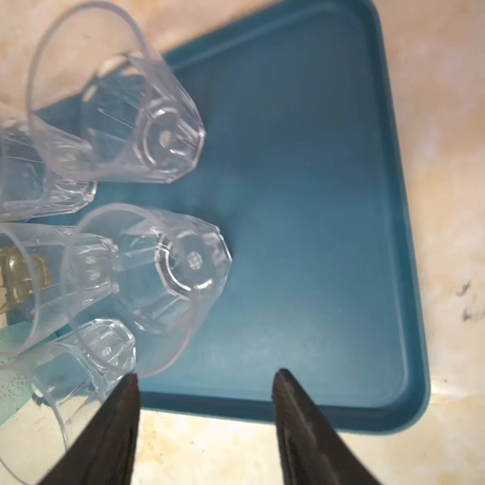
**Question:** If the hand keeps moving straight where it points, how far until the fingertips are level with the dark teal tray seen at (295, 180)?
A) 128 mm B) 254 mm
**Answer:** A

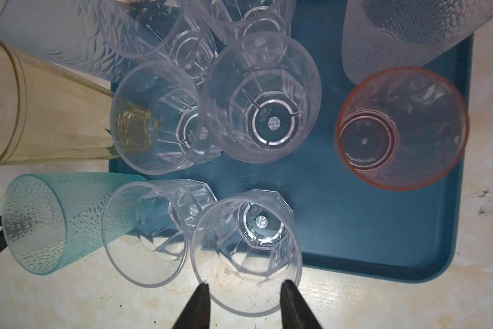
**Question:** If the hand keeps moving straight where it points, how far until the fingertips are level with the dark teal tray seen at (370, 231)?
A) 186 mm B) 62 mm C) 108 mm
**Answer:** C

